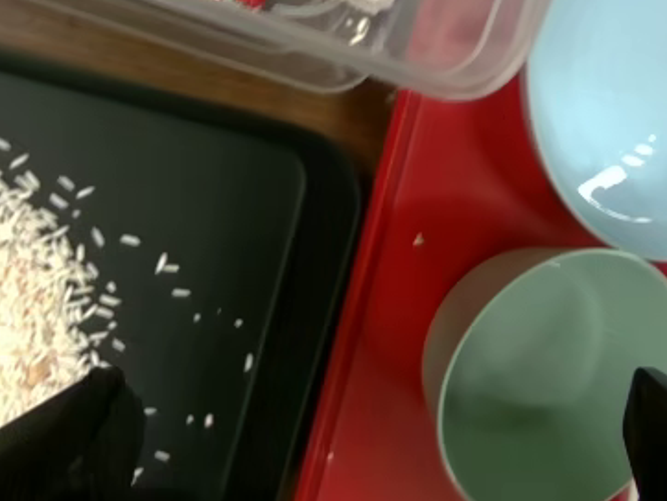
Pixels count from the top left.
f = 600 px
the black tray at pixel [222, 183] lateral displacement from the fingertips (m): 0.06 left
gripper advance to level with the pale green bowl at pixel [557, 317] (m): 0.15
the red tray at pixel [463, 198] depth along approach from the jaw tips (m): 0.16
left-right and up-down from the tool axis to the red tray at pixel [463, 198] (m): 0.03 right; 0.05 down
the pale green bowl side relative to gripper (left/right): right
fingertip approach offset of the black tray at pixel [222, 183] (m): 0.13
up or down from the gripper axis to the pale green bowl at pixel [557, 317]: down
